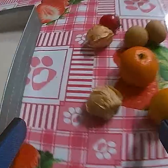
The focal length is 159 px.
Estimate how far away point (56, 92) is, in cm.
15.6
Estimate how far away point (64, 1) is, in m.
0.240
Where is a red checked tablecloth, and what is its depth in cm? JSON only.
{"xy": [105, 154], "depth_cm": 12.1}
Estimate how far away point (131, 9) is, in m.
0.211
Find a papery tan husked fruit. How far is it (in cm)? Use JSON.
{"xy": [104, 102], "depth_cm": 12.2}
